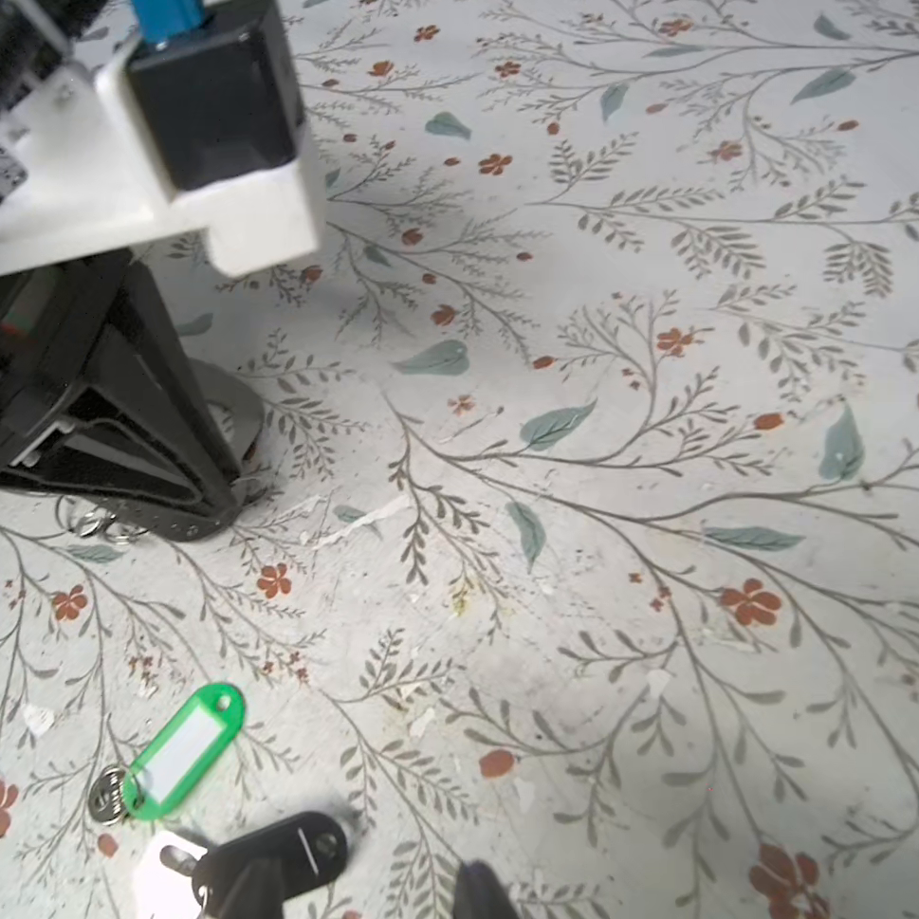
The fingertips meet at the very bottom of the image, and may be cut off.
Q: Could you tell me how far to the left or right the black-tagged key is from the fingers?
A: 1.8 centimeters left
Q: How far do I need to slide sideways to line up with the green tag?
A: 5.5 centimeters left
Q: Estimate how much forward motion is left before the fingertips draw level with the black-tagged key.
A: 7.1 centimeters
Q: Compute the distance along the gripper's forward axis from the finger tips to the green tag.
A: 10.8 centimeters
